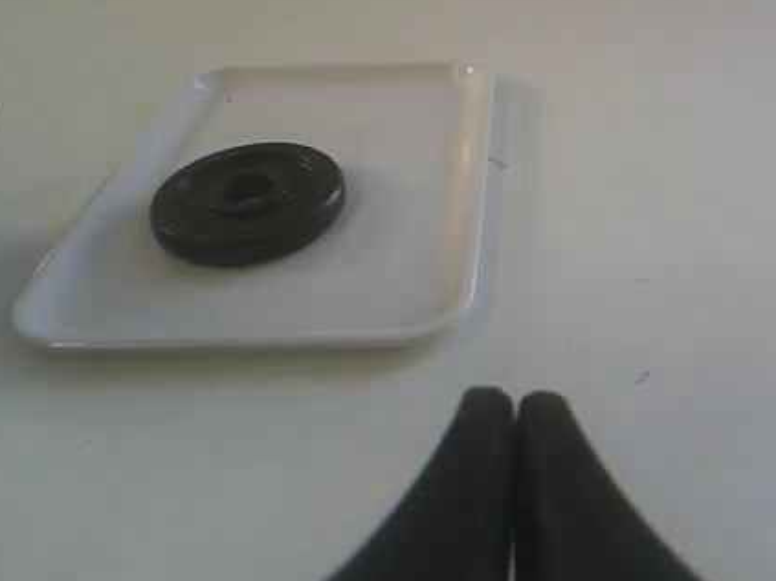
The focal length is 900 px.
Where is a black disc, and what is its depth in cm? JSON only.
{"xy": [246, 204], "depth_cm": 42.0}
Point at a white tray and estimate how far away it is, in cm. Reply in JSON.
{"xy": [389, 275], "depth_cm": 39.7}
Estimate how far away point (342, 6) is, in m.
0.674
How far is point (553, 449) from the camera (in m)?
0.099
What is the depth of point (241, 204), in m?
0.420
